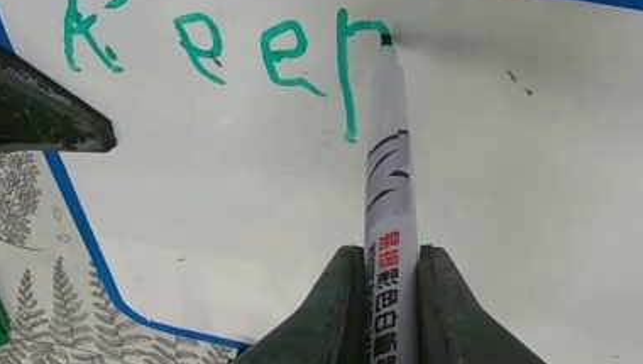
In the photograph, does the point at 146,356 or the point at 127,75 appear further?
the point at 146,356

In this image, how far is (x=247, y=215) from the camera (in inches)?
10.14

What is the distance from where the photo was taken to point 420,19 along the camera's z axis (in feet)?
0.590

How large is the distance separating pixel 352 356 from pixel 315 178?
13.6cm

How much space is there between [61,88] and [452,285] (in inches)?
6.35

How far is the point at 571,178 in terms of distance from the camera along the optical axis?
204 mm

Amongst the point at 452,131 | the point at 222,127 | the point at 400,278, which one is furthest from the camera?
the point at 222,127

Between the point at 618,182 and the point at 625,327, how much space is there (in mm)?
73

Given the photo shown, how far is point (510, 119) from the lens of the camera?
19.5cm

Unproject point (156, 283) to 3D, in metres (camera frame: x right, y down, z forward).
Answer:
(-0.067, 0.042, 0.311)

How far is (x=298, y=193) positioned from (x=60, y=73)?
3.20 inches

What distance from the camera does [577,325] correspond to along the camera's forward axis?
25.4 cm

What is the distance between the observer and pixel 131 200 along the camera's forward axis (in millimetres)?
269

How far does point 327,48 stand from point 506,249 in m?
0.091

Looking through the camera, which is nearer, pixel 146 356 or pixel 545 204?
pixel 545 204

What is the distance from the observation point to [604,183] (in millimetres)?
202

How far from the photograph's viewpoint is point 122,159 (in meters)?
0.253

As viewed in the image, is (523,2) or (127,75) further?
(127,75)

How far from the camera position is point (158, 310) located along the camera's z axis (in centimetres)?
32.8

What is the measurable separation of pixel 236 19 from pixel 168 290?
15.3 cm

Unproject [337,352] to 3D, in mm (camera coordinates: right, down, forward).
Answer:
(2, 21, 91)

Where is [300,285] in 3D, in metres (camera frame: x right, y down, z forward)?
(-0.007, 0.039, 0.282)

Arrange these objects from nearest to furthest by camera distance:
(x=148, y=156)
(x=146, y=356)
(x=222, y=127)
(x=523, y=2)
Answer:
(x=523, y=2), (x=222, y=127), (x=148, y=156), (x=146, y=356)
